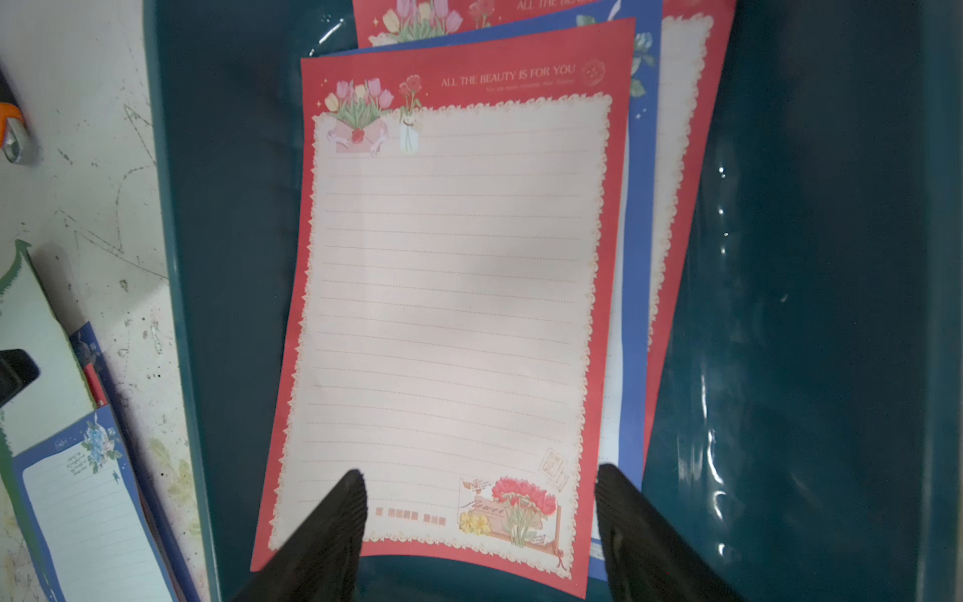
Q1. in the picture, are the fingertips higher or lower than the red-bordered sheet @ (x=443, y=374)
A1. lower

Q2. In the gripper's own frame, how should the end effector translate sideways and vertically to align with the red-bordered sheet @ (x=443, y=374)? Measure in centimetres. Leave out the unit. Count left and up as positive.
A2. [1.9, -2.8]

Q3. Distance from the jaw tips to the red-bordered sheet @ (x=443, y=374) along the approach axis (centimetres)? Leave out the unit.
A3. 8.0

